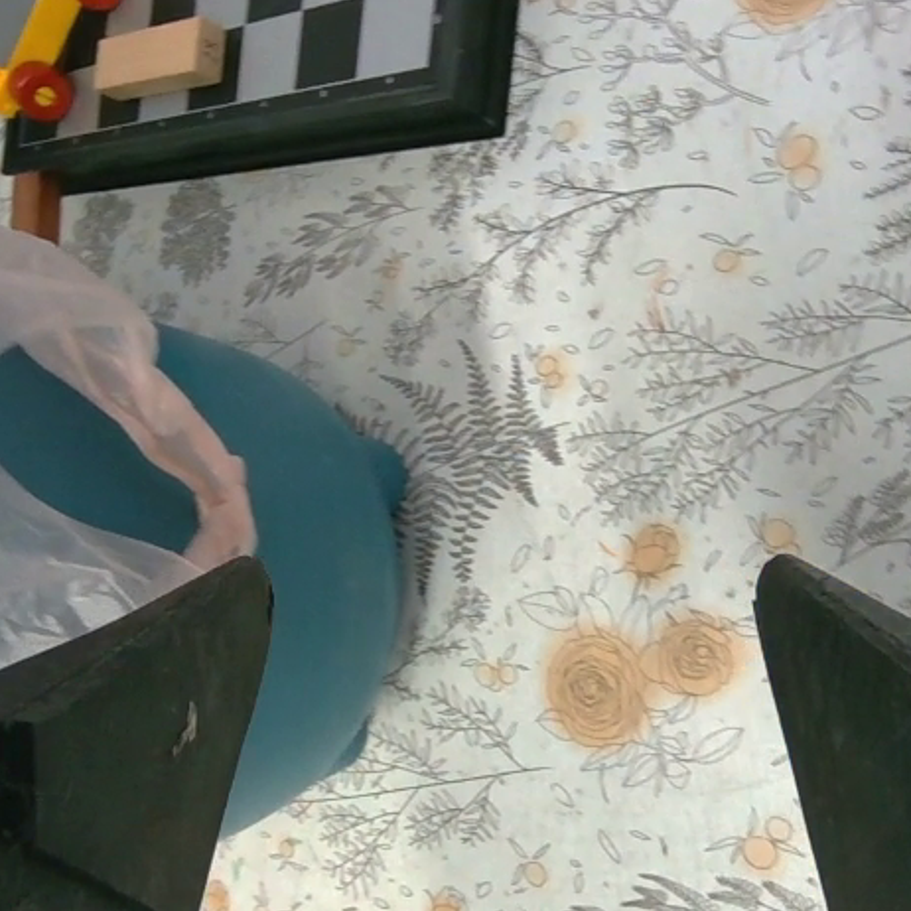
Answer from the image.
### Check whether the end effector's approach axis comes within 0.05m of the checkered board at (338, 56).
no

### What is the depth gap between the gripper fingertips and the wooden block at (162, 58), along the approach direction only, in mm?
314mm

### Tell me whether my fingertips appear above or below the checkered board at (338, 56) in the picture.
below

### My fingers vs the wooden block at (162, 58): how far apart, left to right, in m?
left by 0.163m

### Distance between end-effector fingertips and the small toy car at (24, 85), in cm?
43.8cm

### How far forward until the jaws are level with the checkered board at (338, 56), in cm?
27.6cm

